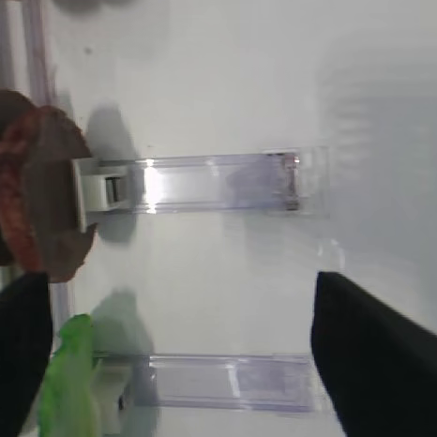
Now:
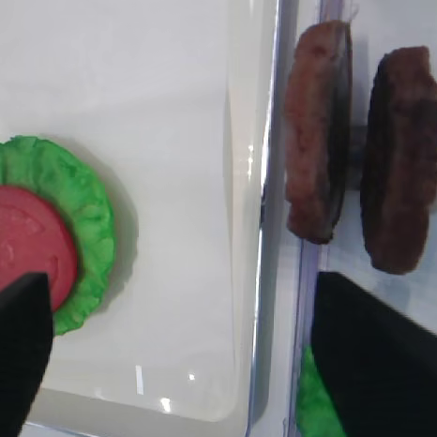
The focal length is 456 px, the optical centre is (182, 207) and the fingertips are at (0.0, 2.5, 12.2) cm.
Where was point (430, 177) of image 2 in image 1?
[16, 209]
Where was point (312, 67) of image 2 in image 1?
out of view
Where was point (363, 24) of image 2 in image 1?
[64, 80]
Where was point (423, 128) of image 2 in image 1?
[3, 175]
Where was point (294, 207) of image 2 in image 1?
out of view
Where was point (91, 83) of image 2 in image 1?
out of view
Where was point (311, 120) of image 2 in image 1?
out of view
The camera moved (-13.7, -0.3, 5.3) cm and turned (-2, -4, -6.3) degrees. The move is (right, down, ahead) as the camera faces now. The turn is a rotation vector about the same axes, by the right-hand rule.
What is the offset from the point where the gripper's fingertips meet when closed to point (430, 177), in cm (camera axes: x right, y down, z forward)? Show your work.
Match in image 1: (16, 209)
Lens distortion: small
Corrected for the turn = (16, 209) rotated by (2, 4, 6.3) degrees = (53, 177)
Shift in x = 53 - 430 = -377 px
Pixels from centre = 53 - 182 = -129 px
Depth = (focal length · move right - pixels from centre · move ahead) / shift = (456 · (-13.7) - (-129) · 5.3) / (-377) = (-6247.2 - (-683.7)) / (-377) = -5563.5 / (-377) = 14.8 cm
Right of the camera = (x - centre x) · depth / focal length = (430 - 182) · 14.8 / 456 = 8.0 cm
Down from the camera = (y - centre y) · depth / focal length = (177 - 207) · 14.8 / 456 = -1.0 cm
From the fingertips = (right, down, depth) - fingertips = (8.0, -1.0, 14.8) - (0.0, 2.5, 12.2) = (8.0, -3.5, 2.6) cm
If I closed now, would that point be between the fingertips? no
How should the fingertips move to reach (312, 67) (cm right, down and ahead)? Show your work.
Match in image 1: out of view, so can't triangulate
Depth by eye ≈ 16.5 cm
Right of the camera = (x - centre x) · depth / focal length = (312 - 182) · 16.5 / 456 = 4.7 cm
Down from the camera = (y - centre y) · depth / focal length = (67 - 207) · 16.5 / 456 = -5.1 cm
From the fingertips = (right, down, depth) - fingertips = (4.7, -5.1, 16.5) - (0.0, 2.5, 12.2) = (4.7, -7.6, 4.3) cm
If I closed now, would that point be between the fingertips? no
